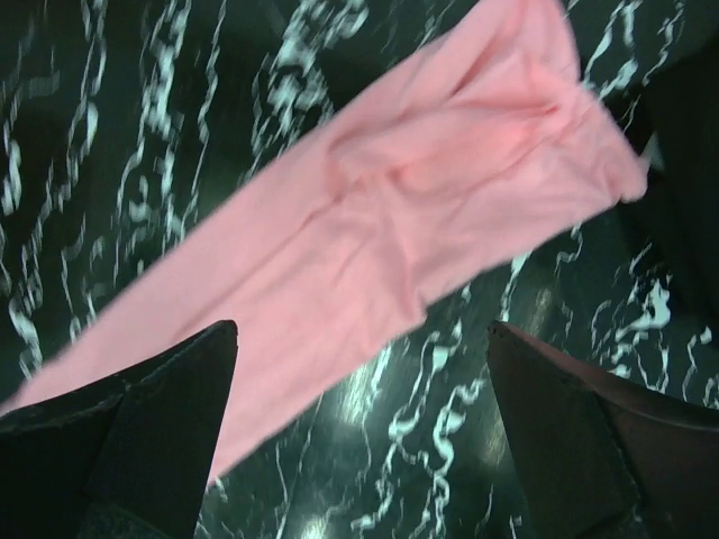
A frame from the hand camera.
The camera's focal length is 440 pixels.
Relative to my fingers, the black t-shirt at pixel (x=688, y=147) is on my right.
Measured along the approach axis, the fingertips are short of the black t-shirt at pixel (x=688, y=147) by 7 in.
